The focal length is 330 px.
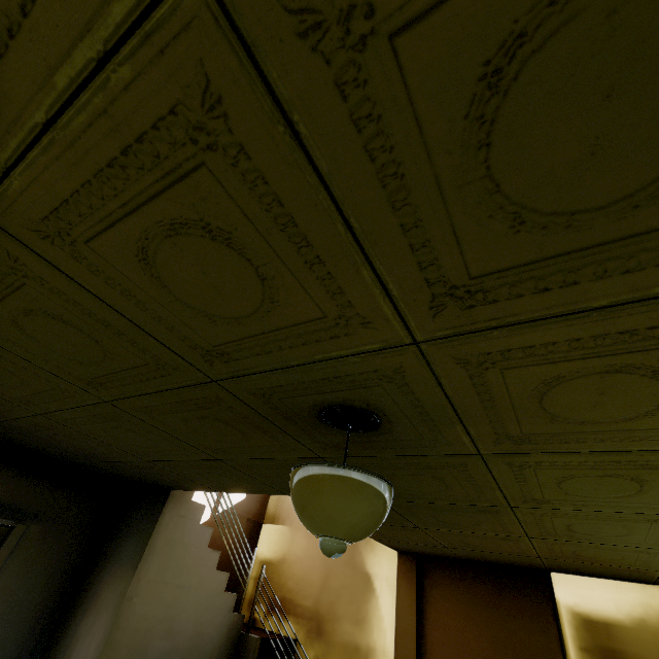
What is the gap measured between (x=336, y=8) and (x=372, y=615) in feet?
21.0

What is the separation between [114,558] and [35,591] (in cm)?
78

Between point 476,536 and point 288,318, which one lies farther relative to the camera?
point 476,536

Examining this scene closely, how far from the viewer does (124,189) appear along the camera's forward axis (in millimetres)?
841

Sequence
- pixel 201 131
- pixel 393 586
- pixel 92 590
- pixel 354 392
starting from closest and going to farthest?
1. pixel 201 131
2. pixel 354 392
3. pixel 92 590
4. pixel 393 586

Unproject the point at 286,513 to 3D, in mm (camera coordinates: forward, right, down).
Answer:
(6555, -850, 3656)

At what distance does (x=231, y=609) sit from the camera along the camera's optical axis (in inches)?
181

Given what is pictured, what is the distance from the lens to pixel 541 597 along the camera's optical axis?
13.4ft

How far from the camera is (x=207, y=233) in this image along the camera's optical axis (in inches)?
35.6

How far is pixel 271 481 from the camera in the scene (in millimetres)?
2971

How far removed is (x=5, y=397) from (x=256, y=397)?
2.11 metres

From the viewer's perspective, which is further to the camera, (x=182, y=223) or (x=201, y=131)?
(x=182, y=223)

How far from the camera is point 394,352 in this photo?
3.86ft

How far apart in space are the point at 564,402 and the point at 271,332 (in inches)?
44.4

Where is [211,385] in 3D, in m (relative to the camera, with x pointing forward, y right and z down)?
(1.64, -0.59, 0.28)

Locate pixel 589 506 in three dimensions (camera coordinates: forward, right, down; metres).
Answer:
(2.06, 1.63, 1.10)

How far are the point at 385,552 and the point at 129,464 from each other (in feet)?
13.4

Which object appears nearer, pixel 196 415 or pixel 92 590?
pixel 196 415

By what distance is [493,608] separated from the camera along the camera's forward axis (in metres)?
4.24

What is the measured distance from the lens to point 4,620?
345 cm

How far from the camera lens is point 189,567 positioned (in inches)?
166

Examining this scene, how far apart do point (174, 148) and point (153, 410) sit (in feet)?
5.81

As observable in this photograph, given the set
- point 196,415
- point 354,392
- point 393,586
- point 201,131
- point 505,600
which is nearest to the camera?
point 201,131
